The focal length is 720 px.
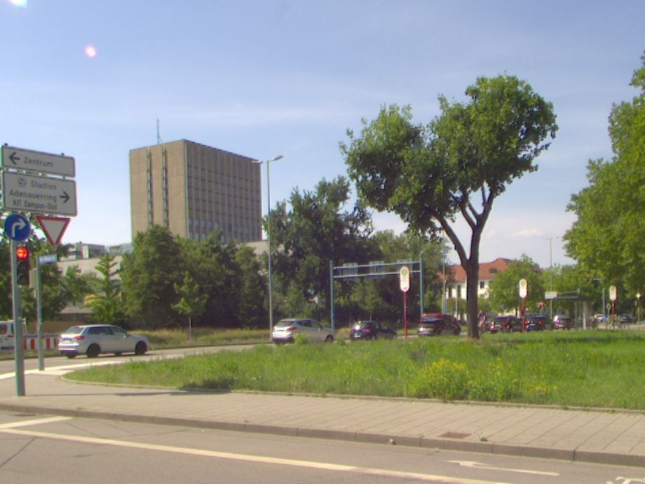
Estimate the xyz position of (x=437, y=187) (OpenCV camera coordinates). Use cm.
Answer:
(451, -199, 2833)

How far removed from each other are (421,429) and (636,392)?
15.3 feet

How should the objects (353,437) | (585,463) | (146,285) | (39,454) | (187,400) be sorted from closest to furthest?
(585,463)
(39,454)
(353,437)
(187,400)
(146,285)

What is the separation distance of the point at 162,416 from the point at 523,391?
620 centimetres

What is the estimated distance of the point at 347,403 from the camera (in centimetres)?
1266

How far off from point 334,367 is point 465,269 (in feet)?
44.1

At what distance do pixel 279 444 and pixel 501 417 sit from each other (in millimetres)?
3416

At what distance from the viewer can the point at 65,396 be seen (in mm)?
15227

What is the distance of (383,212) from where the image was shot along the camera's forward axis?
3008 centimetres

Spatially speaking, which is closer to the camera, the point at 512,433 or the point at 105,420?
the point at 512,433

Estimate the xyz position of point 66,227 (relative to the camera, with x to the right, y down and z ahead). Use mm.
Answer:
(-5785, -295, 16668)

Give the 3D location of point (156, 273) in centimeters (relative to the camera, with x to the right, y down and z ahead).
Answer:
(-1651, 313, 7244)

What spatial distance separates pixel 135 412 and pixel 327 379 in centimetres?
435

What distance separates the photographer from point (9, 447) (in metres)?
9.49

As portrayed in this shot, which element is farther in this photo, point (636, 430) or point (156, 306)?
point (156, 306)

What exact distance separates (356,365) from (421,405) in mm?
5131

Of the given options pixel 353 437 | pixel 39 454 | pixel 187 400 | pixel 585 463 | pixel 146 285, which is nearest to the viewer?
pixel 585 463

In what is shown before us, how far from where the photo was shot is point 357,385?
1370 centimetres

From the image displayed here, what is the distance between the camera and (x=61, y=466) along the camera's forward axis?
8.05 meters

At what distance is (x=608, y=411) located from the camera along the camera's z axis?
34.7 ft

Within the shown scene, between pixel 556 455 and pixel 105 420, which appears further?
pixel 105 420

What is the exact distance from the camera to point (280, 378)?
52.4 feet

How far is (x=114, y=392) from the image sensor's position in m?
15.6
